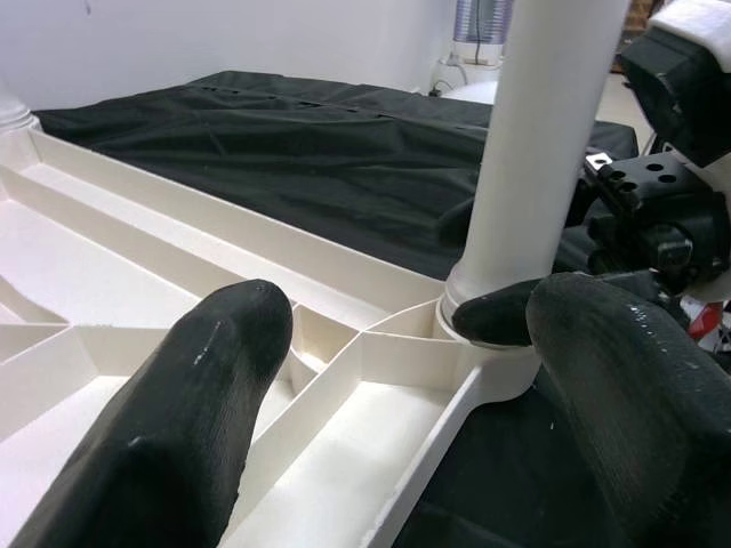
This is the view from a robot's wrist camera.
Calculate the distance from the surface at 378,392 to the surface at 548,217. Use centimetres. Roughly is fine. 10
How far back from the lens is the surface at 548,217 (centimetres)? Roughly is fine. 18
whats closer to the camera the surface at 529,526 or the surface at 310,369 surface at 529,526
